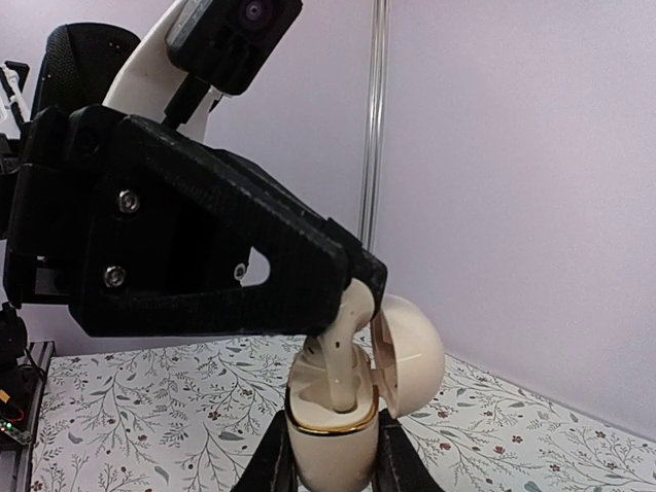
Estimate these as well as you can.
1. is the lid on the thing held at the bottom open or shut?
The lid is open, swung over to the right.
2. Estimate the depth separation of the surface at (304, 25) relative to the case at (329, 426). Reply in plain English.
Depth-wise, the surface at (304, 25) exceeds the case at (329, 426) by 64.1 centimetres.
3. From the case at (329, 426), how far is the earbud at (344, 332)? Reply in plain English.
A string stretched from the case at (329, 426) to the earbud at (344, 332) would measure 2.0 centimetres.
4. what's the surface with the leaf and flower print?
a tabletop or its covering
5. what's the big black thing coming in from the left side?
It's another robot gripper with a small camera mounted on top.
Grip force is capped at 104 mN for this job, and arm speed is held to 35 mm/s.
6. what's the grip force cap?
104 mN
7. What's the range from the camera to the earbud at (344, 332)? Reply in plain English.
From the viewpoint of this photo, the earbud at (344, 332) is 6.9 centimetres away.
